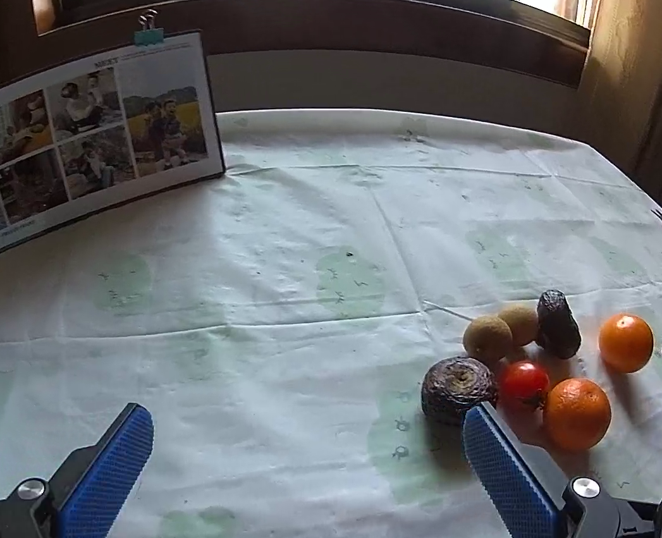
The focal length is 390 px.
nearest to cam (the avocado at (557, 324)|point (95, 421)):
point (95, 421)
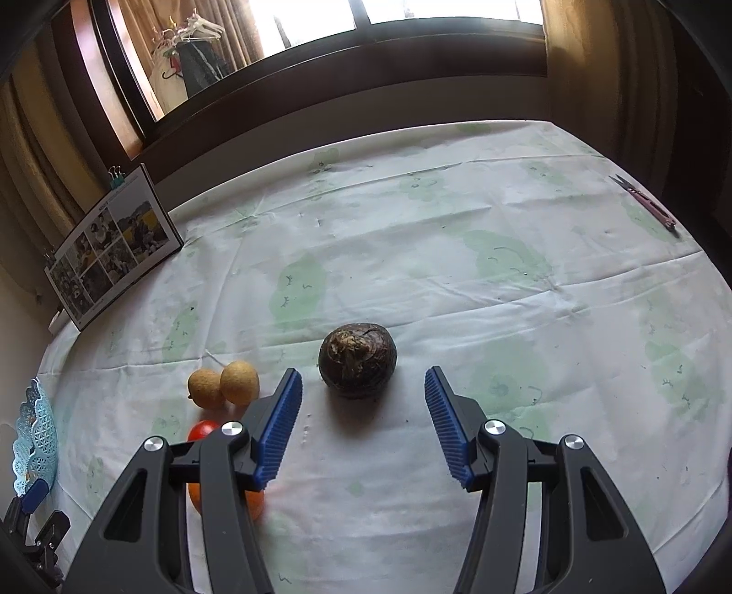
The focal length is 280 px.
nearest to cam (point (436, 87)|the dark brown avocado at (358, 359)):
the dark brown avocado at (358, 359)
